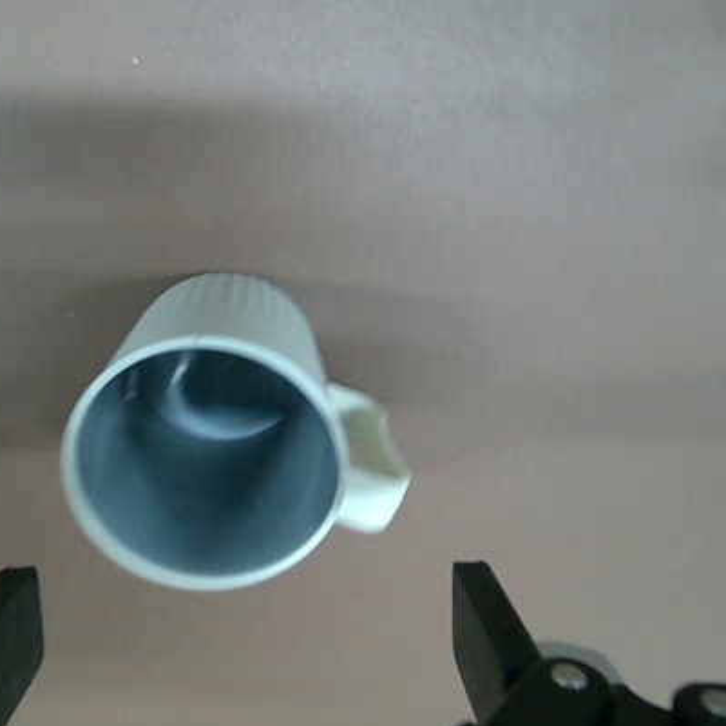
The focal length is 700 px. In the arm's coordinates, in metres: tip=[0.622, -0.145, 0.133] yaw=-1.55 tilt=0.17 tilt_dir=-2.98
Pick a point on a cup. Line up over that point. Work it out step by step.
Cup: at (216, 453)
Going straight down, the gripper lands at: (258, 384)
Error right in the image ≈ -0.017 m
Error up in the image ≈ -0.024 m
Image right, in the arm's axes = (cos(yaw), sin(yaw)) = (cos(-1.55), sin(-1.55)) = (0.021, -1.000)
Image up, in the arm's axes = (-sin(yaw), cos(yaw)) = (1.000, 0.021)
Move = error right · image right + error up · image up = -0.017 · (0.021, -1.000) + (-0.024) · (1.000, 0.021) = (-0.024, 0.016) m
Goal = tip + move = (0.622, -0.145) + (-0.024, 0.016) = (0.598, -0.129) m
Length of the move = √((-0.024)² + 0.016²) = 0.029 m
Lined up already (within 0.02 m)? 0.029 ≥ 0.02, so no
